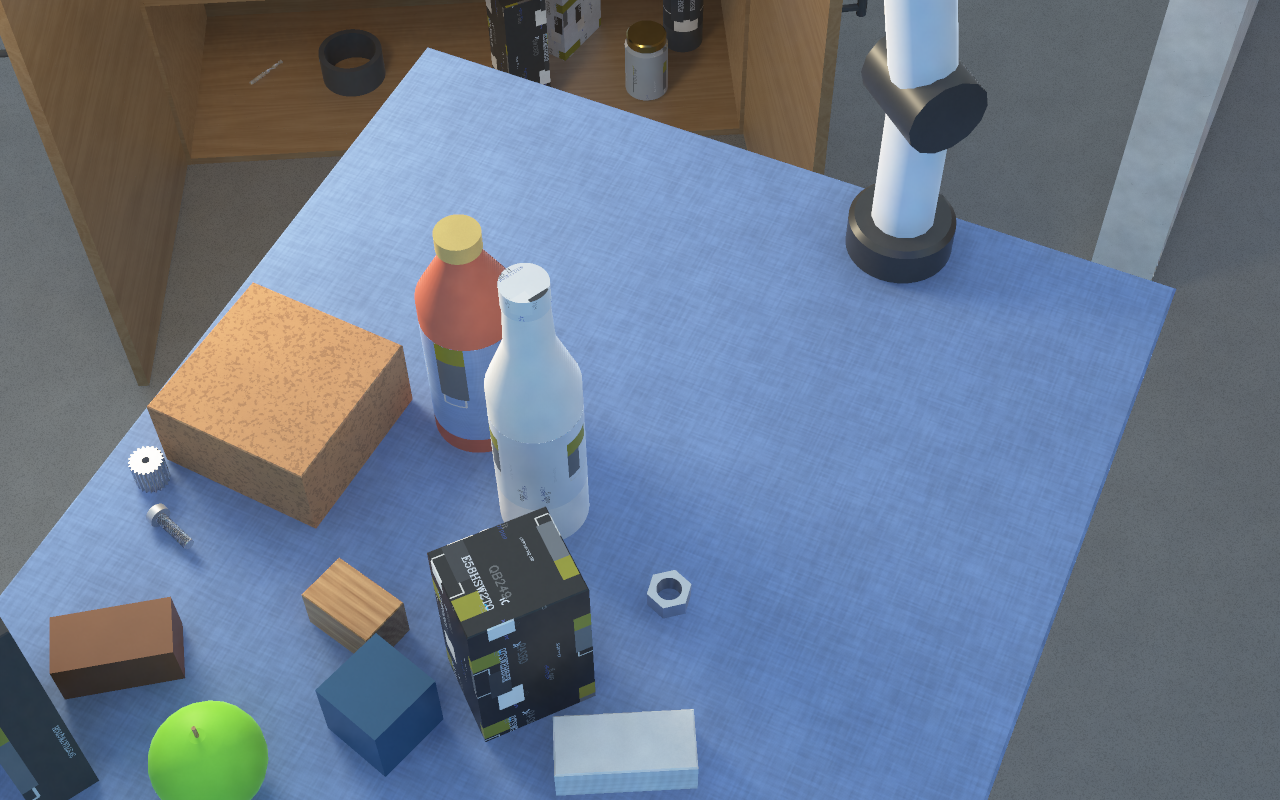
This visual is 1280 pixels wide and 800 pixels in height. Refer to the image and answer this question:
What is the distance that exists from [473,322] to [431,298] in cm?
3.0

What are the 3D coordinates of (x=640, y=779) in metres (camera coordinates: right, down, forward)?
(0.000, 0.226, 1.047)

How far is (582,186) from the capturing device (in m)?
1.359

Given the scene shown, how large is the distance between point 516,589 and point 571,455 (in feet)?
0.432

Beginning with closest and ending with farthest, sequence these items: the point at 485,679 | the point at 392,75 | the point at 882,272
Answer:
the point at 485,679 < the point at 882,272 < the point at 392,75

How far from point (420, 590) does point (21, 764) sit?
0.267 m

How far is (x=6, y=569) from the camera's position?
2.132 meters

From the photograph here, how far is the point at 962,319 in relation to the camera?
1.278m

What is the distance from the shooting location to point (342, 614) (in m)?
1.096

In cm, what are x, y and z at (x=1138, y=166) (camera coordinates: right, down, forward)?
(62.5, -29.3, 220.8)

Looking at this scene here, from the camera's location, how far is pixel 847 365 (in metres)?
1.253

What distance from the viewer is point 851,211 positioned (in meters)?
1.297

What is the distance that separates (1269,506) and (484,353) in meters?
1.373

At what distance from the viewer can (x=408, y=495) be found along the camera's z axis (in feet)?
3.906

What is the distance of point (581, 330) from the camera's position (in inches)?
50.17

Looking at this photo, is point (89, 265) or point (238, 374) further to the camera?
point (89, 265)

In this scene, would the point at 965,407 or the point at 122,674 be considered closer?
the point at 122,674
